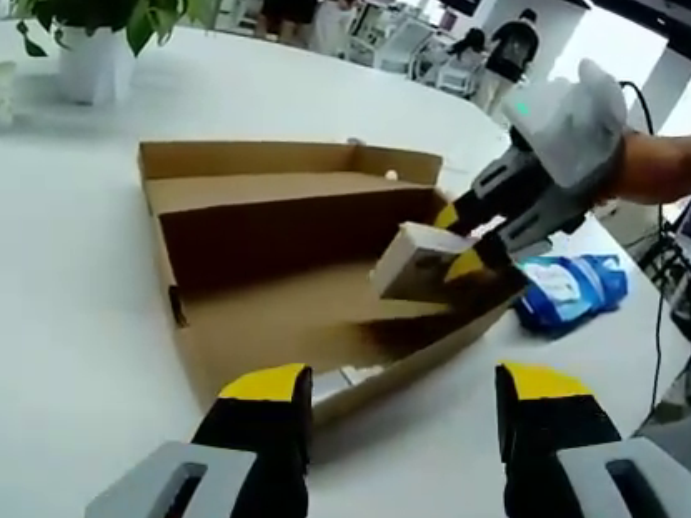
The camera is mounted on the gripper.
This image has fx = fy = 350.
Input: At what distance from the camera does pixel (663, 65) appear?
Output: 273.5 centimeters.
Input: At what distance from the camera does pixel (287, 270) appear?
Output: 34.0 centimeters.
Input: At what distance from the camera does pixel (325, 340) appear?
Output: 30.1 centimeters.
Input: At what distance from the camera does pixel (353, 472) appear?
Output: 22.6 centimeters.
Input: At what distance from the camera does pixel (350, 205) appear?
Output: 32.3 centimeters.
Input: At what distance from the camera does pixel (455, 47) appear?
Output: 290.8 centimeters.
